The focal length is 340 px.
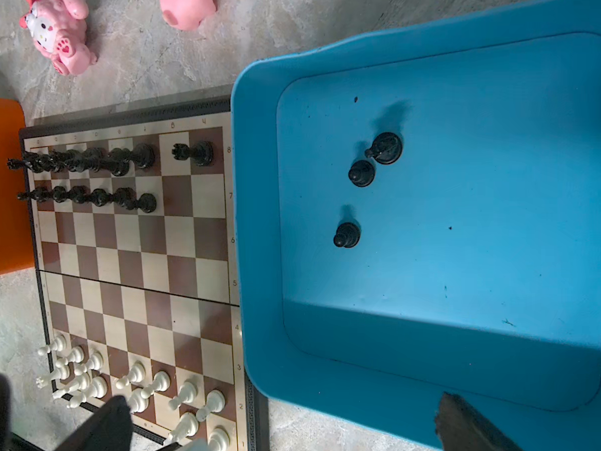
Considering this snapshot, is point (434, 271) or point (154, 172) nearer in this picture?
point (434, 271)

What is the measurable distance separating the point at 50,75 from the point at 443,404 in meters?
0.430

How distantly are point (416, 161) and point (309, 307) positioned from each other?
11.7 centimetres

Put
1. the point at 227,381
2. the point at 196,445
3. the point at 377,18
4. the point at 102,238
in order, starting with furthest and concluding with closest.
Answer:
the point at 102,238, the point at 227,381, the point at 377,18, the point at 196,445

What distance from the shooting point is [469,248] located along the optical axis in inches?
7.82

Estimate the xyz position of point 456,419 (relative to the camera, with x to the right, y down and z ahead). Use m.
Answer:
(0.039, 0.046, 0.088)

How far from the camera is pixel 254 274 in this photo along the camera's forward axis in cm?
21.5

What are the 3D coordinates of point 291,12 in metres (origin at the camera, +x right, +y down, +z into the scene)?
(-0.006, -0.133, 0.225)

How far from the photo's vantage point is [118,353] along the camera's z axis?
1.060 ft

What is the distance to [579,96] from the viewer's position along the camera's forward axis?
17.1 cm

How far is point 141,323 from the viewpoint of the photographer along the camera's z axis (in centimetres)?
30.2

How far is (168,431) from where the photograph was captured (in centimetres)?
30.7

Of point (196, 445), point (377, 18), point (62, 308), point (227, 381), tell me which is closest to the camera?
point (196, 445)

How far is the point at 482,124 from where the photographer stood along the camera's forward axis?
0.617ft

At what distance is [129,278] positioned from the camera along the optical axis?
30.1cm

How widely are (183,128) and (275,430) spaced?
0.777 ft

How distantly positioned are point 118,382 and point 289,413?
16.7cm

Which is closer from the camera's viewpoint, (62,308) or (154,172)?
(154,172)

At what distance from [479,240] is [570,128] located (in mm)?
66

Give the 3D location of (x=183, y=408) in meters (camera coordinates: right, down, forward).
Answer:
(-0.103, 0.151, 0.294)

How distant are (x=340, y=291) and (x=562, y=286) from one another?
121 mm

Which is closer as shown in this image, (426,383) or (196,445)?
(196,445)

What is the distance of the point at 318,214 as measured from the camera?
23.3 cm
